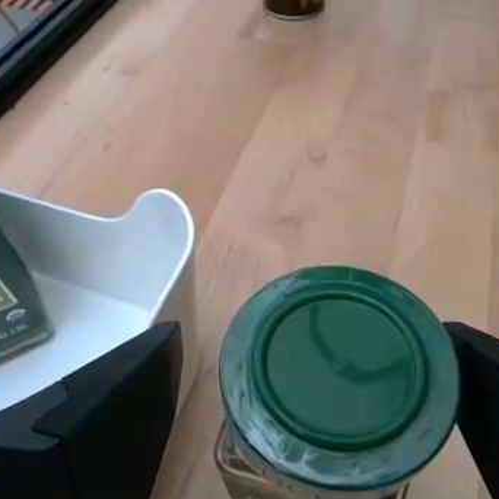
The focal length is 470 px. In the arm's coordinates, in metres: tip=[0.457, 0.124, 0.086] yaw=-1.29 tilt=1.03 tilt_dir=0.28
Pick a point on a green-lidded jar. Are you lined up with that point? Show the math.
Green-lidded jar: at (337, 391)
Where the gripper would land, going straight down: (310, 350)
Offset right in the picture ≈ 0.002 m
Offset up in the picture ≈ -0.019 m
Picture right, in the arm's axes = (cos(yaw), sin(yaw)) = (cos(-1.29), sin(-1.29)) = (0.277, -0.961)
Picture up, in the arm's axes = (-sin(yaw), cos(yaw)) = (0.961, 0.277)
Move = offset right · picture right + offset up · picture up = 0.002 · (0.277, -0.961) + (-0.019) · (0.961, 0.277) = (-0.018, -0.007) m
Target = tip + move = (0.457, 0.124) + (-0.018, -0.007) = (0.439, 0.117) m
Distance to move = √((-0.018)² + (-0.007)²) = 0.019 m
Lined up (within 0.02 m)? 0.019 < 0.02, so yes
